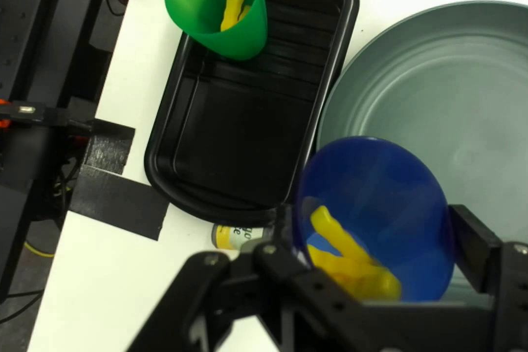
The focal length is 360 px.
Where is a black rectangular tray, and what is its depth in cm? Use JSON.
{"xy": [232, 137], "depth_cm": 34.6}
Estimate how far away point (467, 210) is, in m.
0.150
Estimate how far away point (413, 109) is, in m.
0.321
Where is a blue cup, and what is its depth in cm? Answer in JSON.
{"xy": [365, 177], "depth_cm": 18.2}
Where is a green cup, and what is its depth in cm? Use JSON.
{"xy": [237, 43], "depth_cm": 30.1}
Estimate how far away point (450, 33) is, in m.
0.309
